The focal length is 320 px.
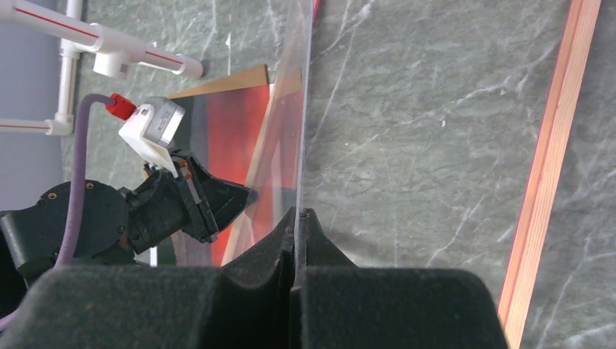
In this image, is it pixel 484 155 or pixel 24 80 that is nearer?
pixel 484 155

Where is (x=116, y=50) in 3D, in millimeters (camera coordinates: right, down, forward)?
(-251, -156, 397)

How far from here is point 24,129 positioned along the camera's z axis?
63.9 cm

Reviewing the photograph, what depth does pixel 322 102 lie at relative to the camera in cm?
46.1

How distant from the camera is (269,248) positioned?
9.1 cm

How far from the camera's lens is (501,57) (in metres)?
0.365

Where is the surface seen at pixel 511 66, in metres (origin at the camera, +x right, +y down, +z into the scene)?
(0.229, -0.123, 0.361)

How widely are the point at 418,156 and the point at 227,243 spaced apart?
344 millimetres

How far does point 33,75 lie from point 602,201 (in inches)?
41.40

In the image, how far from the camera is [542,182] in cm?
30.9

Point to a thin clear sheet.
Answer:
(305,87)

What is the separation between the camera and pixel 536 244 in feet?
0.972

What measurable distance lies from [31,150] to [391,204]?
81.1 centimetres

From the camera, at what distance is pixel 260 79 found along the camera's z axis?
0.500 metres

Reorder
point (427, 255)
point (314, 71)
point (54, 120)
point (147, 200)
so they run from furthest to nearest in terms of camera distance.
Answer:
point (54, 120), point (314, 71), point (427, 255), point (147, 200)

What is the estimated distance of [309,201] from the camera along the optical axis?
0.480m

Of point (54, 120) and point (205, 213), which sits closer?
point (205, 213)

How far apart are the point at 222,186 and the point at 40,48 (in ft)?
2.304
